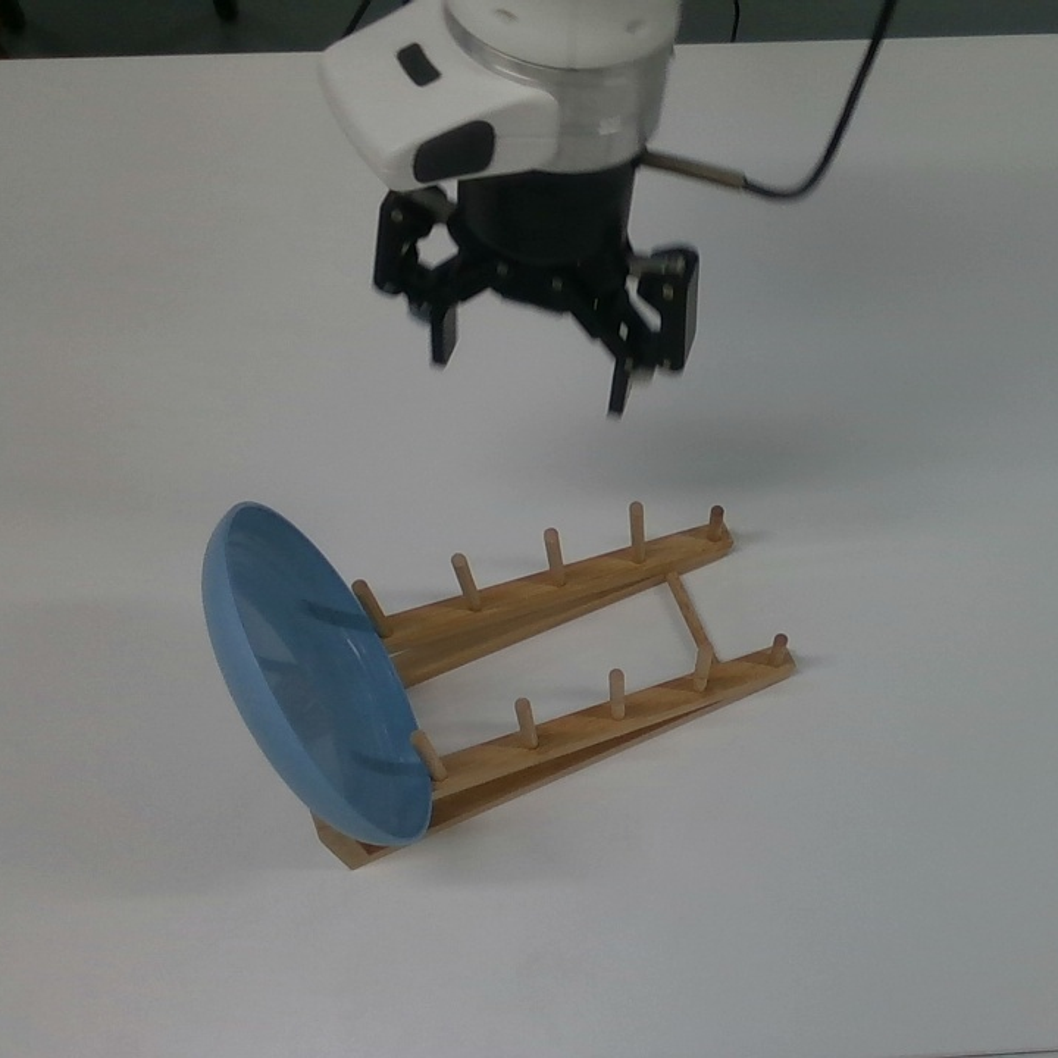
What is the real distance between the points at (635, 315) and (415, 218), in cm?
11.0
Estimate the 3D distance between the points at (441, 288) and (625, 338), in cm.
8.8
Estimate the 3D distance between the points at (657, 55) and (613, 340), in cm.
15.7
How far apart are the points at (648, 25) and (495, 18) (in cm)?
5.4
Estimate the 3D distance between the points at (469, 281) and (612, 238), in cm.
7.7
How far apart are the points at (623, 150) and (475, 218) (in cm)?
7.6
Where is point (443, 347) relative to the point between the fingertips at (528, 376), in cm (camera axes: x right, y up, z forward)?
-4.1, 1.3, -1.4
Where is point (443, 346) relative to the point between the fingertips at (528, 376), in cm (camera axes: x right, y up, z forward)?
-4.1, 1.4, -1.4
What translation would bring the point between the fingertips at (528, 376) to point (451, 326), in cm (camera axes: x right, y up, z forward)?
-3.8, 2.4, -0.7
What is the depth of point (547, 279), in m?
0.581
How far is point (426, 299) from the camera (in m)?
0.618
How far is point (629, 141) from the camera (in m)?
0.508
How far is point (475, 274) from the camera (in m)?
0.591
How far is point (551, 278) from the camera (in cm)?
57.9
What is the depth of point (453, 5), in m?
0.473
